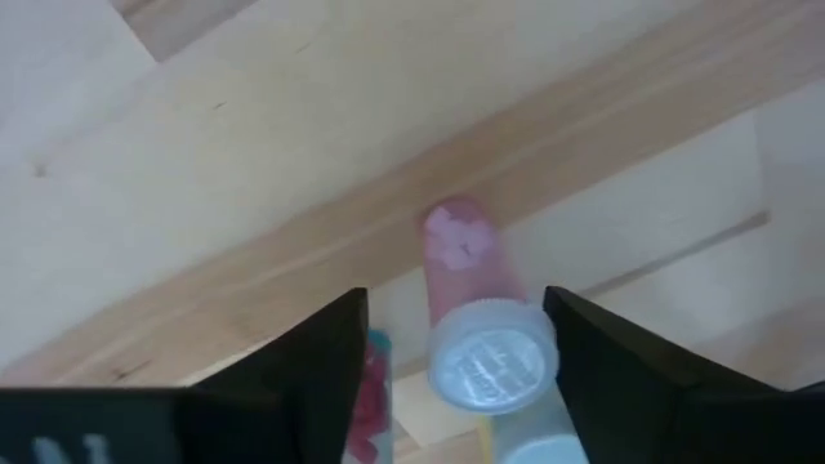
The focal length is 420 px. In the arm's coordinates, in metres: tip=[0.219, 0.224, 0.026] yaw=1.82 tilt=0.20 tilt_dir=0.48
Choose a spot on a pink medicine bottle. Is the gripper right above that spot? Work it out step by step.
Pink medicine bottle: at (480, 338)
Spot straight below the gripper: (454, 306)
Offset right in the image ≈ -0.001 m
Offset up in the image ≈ 0.018 m (measured in the arm's xy plane; from this camera angle, the point appears below the landing spot)
Image right, in the arm's axes = (cos(yaw), sin(yaw)) = (cos(1.82), sin(1.82)) = (-0.247, 0.969)
Image up, in the arm's axes = (-sin(yaw), cos(yaw)) = (-0.969, -0.247)
Move = offset right × image right + offset up × image up = -0.001 × (-0.247, 0.969) + 0.018 × (-0.969, -0.247) = (-0.017, -0.005) m
Goal = tip + move = (0.219, 0.224) + (-0.017, -0.005) = (0.202, 0.219) m
Distance to move = √((-0.017)² + (-0.005)²) = 0.018 m
Lined up (within 0.02 m)? 0.018 < 0.02, so yes
